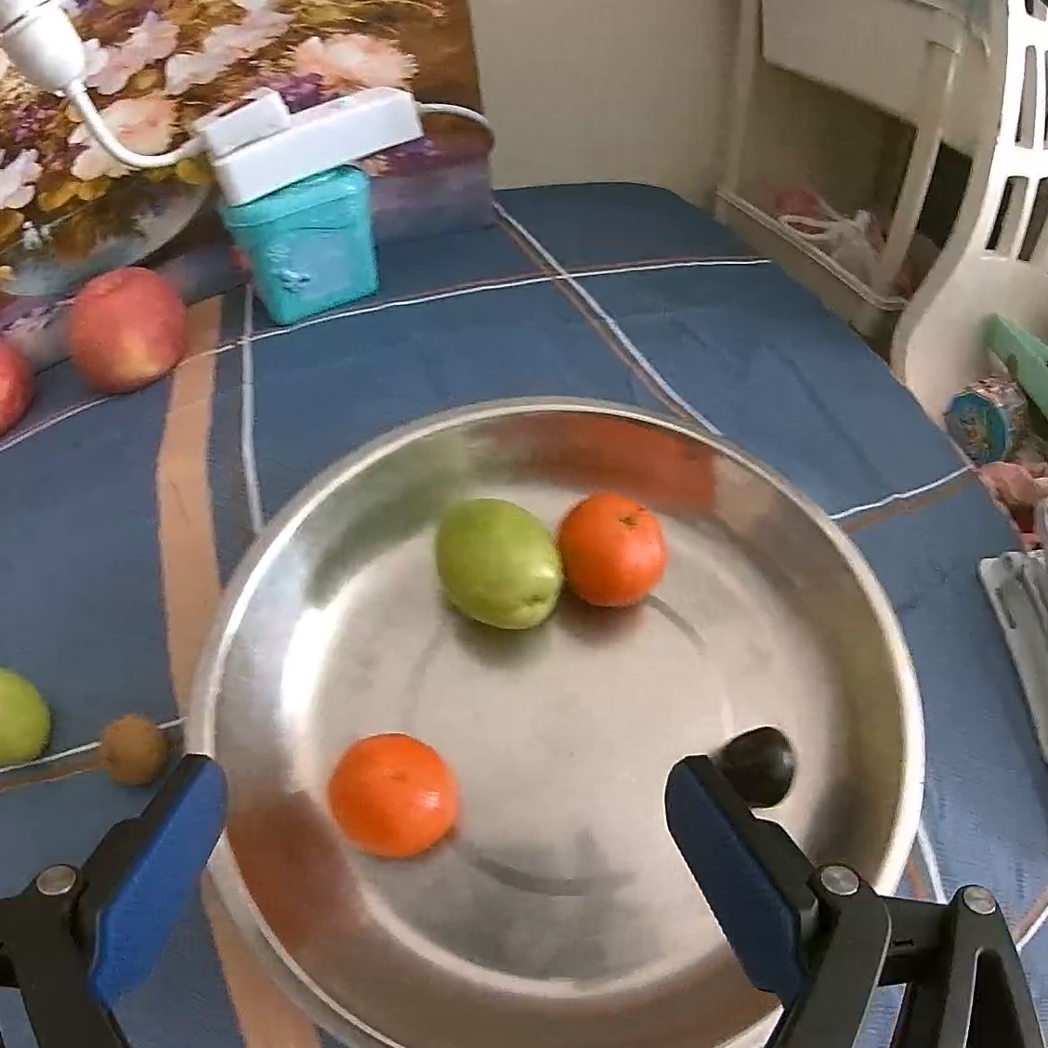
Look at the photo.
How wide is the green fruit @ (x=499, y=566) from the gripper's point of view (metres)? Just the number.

0.040

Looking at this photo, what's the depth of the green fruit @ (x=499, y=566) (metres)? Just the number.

0.176

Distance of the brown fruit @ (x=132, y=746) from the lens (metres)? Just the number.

0.170

